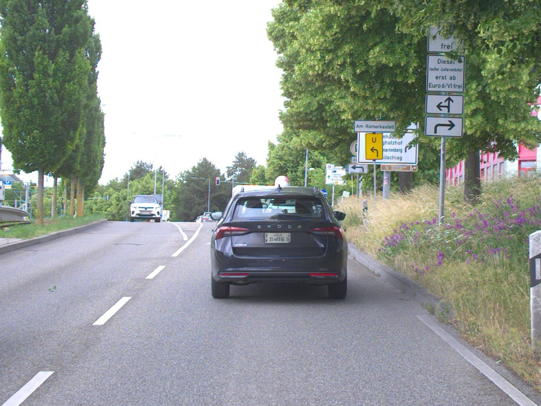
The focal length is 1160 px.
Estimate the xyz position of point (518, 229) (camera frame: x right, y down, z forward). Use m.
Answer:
(3.69, 0.39, 17.30)

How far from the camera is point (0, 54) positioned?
126 feet

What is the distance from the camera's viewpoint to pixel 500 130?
24.4 m

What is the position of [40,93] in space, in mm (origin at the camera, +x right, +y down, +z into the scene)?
(-8199, -3869, 41436)

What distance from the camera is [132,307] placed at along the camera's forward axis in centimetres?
1431

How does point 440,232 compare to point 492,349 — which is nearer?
point 492,349

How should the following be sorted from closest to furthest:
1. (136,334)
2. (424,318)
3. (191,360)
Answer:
1. (191,360)
2. (136,334)
3. (424,318)

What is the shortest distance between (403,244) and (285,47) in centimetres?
2681

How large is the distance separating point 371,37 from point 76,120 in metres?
18.1

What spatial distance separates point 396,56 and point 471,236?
924 cm

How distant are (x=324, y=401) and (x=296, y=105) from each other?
37241 mm

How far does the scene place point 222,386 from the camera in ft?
28.8

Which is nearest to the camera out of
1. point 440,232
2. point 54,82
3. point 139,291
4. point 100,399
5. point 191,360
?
point 100,399

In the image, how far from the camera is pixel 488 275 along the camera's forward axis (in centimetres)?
1333

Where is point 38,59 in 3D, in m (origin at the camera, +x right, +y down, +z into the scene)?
(-8.39, -5.14, 41.96)

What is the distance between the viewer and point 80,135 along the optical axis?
42.4 m

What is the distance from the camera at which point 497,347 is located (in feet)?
33.4

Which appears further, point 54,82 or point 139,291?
point 54,82

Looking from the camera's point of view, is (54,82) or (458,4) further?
(54,82)

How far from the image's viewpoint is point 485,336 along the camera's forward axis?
11.0 metres

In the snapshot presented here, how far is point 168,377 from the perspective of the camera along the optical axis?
30.0 ft

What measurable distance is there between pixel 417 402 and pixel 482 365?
74.5 inches

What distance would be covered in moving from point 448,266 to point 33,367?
6.93 m
